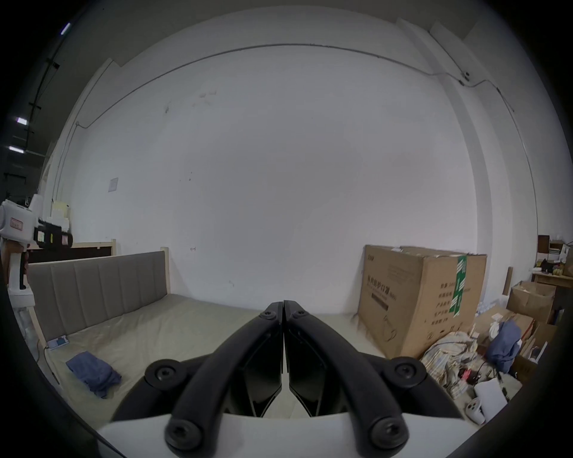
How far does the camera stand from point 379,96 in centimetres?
103.5

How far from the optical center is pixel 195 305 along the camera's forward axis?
1014 millimetres

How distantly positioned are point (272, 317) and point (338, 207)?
1063 millimetres

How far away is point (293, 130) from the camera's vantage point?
1.099 metres

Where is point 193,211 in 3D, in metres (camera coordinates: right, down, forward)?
(-0.693, -0.134, 1.147)

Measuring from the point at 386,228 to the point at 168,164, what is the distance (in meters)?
1.808

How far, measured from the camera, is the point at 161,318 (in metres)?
0.732

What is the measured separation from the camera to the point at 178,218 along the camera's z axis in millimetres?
1157

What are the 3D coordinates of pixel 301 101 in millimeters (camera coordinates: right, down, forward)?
(117, -1014, 1097)

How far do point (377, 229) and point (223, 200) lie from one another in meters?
1.081

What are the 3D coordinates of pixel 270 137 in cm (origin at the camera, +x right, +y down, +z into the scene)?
(-11.3, -66.4, 111.2)

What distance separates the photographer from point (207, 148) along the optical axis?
3.779 feet

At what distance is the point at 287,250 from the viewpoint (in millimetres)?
1092

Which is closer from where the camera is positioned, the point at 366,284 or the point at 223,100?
the point at 366,284

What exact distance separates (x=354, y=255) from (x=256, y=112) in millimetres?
1301

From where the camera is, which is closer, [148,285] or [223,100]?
[148,285]

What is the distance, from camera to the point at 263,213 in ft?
3.632

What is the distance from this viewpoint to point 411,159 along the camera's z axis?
101.6cm

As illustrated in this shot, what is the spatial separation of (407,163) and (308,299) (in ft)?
4.098

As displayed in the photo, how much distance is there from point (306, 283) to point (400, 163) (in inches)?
44.06

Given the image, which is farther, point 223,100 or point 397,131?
point 223,100
